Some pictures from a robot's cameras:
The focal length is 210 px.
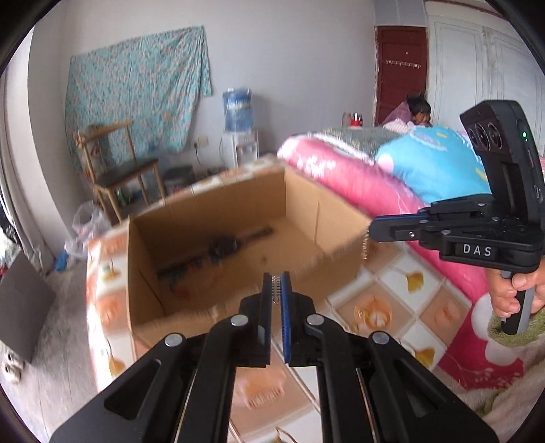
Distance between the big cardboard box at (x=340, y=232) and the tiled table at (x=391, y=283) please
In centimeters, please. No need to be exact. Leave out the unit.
12
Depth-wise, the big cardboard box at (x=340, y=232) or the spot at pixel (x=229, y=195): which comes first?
big cardboard box at (x=340, y=232)
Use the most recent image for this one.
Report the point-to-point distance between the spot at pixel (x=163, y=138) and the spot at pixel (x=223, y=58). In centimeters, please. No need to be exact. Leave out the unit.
87
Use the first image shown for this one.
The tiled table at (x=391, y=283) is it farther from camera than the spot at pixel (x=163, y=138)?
no
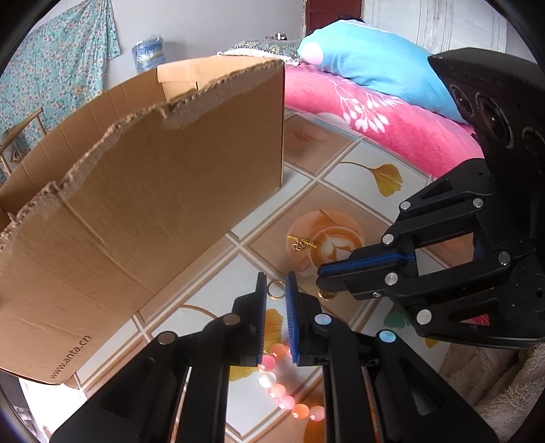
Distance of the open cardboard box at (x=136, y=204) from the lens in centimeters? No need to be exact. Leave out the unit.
8
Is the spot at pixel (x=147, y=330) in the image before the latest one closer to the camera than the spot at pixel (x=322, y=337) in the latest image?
no
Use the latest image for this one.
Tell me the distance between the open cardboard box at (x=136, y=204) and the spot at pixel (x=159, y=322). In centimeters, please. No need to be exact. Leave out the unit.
8
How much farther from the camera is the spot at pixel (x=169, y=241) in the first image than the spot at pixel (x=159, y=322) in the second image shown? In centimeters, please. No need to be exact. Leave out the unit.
22
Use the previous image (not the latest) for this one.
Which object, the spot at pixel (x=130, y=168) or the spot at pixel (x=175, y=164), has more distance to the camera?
spot at pixel (x=175, y=164)
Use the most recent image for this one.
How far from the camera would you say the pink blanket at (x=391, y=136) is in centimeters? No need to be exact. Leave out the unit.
25
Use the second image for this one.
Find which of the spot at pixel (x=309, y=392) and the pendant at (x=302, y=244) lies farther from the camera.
pendant at (x=302, y=244)
